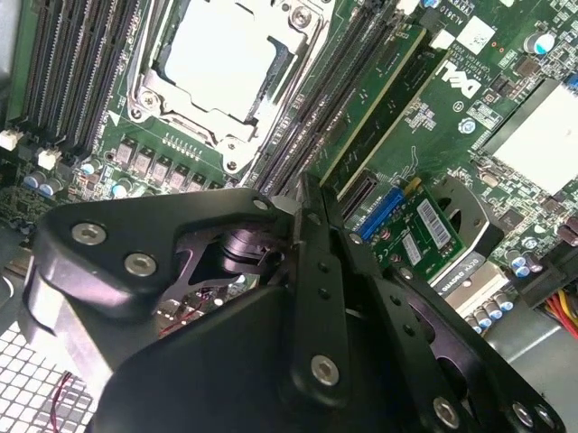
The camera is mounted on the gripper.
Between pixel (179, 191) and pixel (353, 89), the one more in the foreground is pixel (353, 89).
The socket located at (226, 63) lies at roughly 0.165 m from the camera.
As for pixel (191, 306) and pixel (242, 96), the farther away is pixel (191, 306).
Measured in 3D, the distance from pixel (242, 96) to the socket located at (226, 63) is 0.017 m.
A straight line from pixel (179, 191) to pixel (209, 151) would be 0.032 m long.
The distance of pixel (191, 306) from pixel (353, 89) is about 0.169 m.
